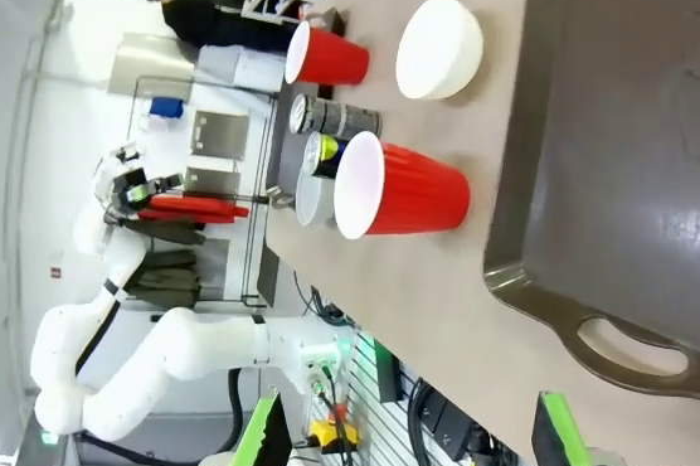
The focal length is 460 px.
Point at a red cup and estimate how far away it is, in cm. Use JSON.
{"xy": [390, 188], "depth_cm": 38.0}
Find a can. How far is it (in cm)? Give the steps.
Position in the image: (324, 149)
Edge pixels: (315, 175), (329, 136)
Span in pixels = sqrt((329 - 315)**2 + (175 - 136)**2) = 41 px
Actual span ~ 4.6 cm
Distance = focal length * actual span / span in pixels = 460 * 4.6 / 41 = 51.6 cm
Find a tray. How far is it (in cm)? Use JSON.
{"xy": [647, 213], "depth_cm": 26.6}
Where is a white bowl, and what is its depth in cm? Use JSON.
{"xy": [441, 45], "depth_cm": 39.8}
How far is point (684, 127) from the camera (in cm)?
24.0
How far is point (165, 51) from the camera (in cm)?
356.4
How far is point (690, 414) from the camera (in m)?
0.234
